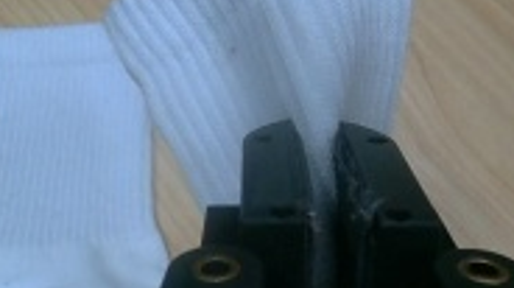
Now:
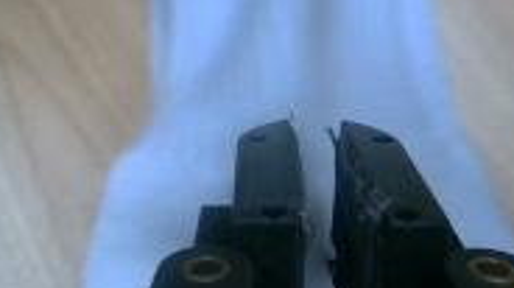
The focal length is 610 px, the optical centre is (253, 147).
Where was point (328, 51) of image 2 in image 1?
[79, 181]
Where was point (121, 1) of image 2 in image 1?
out of view
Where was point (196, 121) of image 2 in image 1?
out of view
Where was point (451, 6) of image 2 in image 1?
[167, 151]
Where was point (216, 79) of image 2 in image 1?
[5, 200]
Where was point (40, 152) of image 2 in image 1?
out of view
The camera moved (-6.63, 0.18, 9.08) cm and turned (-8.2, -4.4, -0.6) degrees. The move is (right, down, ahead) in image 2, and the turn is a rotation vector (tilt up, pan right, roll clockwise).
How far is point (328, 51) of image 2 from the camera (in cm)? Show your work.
Match in image 1: (79, 181)
Lens distortion: small
With the camera's turn undone = (79, 181) rotated by (8.2, 4.4, 0.6) degrees = (128, 92)
Disparity in x = 128 - 328 = -200 px
Pixels from centre = 128 - 253 = -125 px
Depth = (focal length * move right - pixels from centre * move ahead) / disparity = (610 * (-6.63) - (-125) * 9.08) / (-200) = (-4044.3 - (-1135)) / (-200) = -2909.3 / (-200) = 14.5 cm
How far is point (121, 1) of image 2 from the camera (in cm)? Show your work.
Match in image 1: out of view, so can't triangulate
Depth by eye ~ 15.4 cm
